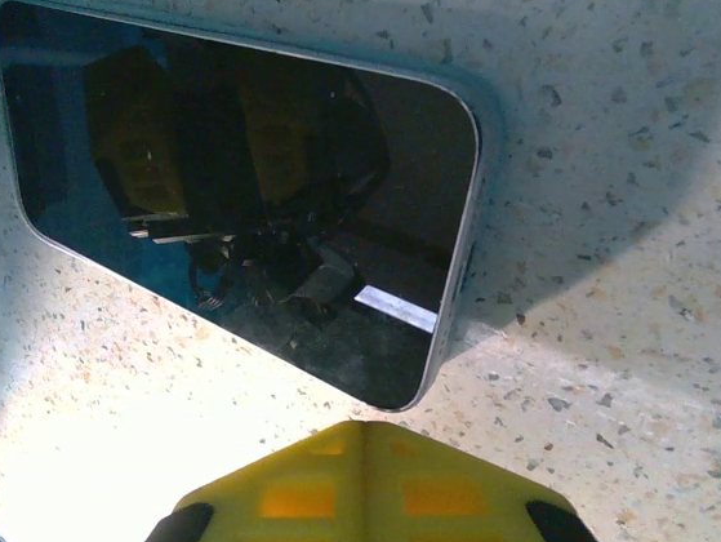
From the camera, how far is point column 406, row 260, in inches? Estimated at 4.1 inches.
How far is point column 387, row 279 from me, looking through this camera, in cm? The camera is 10.7 centimetres from point column 387, row 279.
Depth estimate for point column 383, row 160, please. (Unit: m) It's 0.098 metres away.
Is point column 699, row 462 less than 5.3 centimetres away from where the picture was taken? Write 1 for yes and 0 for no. 0
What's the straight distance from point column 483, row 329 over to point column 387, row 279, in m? The distance is about 0.026 metres.
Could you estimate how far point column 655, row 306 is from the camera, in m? Looks like 0.096 metres.
